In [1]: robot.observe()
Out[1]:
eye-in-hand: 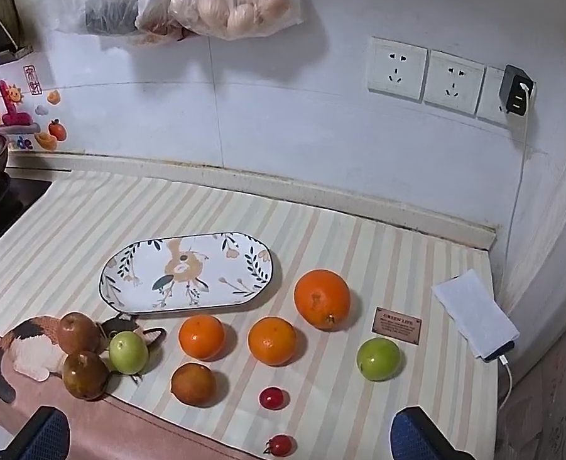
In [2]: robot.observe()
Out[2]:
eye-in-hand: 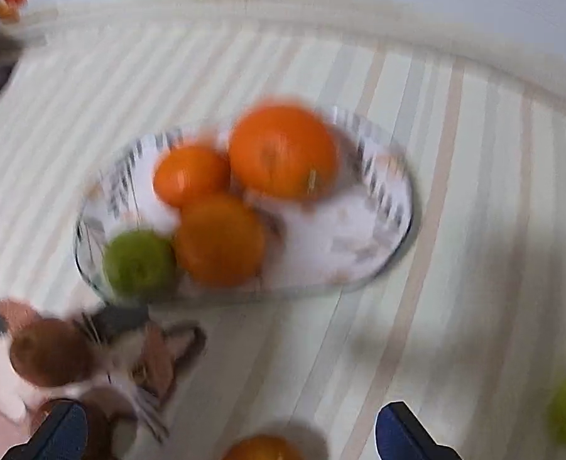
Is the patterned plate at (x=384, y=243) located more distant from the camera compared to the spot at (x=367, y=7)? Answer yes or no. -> no
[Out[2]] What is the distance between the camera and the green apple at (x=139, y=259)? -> Around 24.9 centimeters.
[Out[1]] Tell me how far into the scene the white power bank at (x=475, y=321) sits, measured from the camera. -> About 54.5 centimeters.
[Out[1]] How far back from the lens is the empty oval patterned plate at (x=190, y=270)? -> Depth: 61.8 centimeters.
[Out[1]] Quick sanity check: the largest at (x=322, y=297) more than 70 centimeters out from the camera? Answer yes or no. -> no
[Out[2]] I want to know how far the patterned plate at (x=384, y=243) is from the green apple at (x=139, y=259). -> About 17.1 centimeters apart.
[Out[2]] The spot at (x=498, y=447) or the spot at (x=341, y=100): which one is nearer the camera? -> The closer one is the spot at (x=498, y=447).
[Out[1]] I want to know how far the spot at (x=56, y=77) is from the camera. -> Somewhere near 72.2 centimeters.
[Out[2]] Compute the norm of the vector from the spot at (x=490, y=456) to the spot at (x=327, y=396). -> approx 13.4 centimeters
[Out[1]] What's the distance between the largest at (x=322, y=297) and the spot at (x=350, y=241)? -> approx 20.5 centimeters
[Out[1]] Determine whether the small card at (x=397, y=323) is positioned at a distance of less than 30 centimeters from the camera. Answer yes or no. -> no
